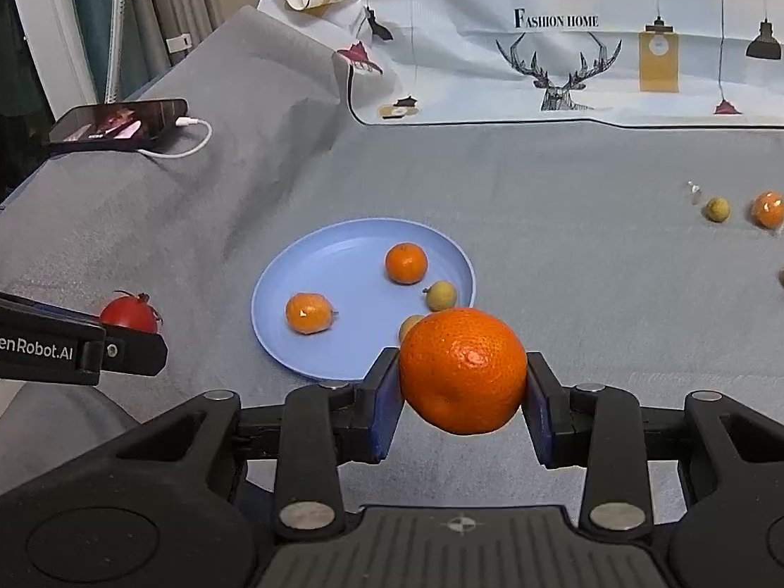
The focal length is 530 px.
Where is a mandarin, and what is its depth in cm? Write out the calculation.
Position in the image: (463, 371)
Opposite edges: (399, 371), (527, 371)
Apparent span = 527 - 399 = 128 px
Physical span ~ 3.1 cm
Distance from the camera = focal length * physical span / apparent span = 530 * 3.1 / 128 = 12.8 cm
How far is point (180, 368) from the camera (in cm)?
37.8
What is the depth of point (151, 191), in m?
0.410
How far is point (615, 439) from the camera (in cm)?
7.8
